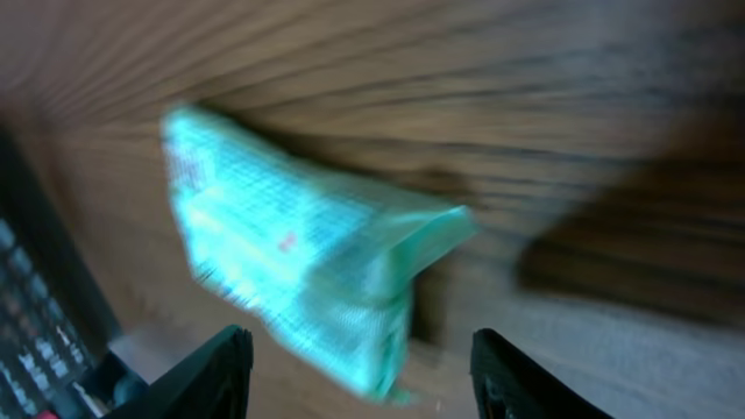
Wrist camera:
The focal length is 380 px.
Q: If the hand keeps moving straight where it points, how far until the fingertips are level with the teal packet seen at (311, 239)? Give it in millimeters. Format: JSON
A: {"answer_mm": 22}
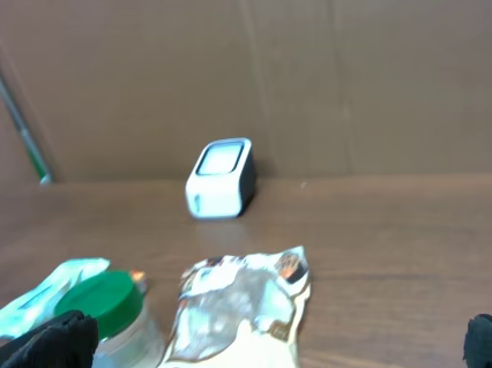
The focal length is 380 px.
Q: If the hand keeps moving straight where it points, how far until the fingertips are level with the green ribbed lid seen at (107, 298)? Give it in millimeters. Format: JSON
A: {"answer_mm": 169}
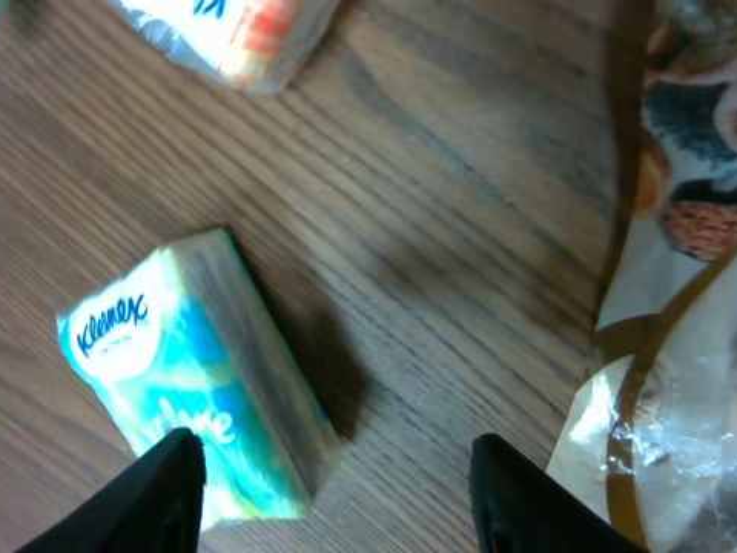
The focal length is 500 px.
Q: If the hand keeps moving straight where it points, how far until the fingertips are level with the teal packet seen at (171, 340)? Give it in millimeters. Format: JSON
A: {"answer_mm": 28}
